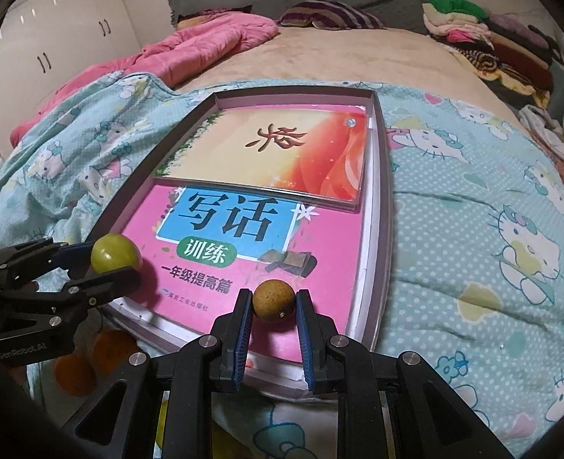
Between the point at 263,417 and the point at 166,105, the lens is nearest to the point at 263,417.
The point at 345,304 is at a depth of 12.8 cm.
Measured point to point, the point at 166,105 and the point at 345,304 are 46.7 cm apart.
From the lens, the point at 441,196 is about 15.8 cm away.
As the crow flies, the point at 263,417 to the point at 453,141 is 30.7 cm.
From the lens, the point at 340,173 is about 17.9 cm away.
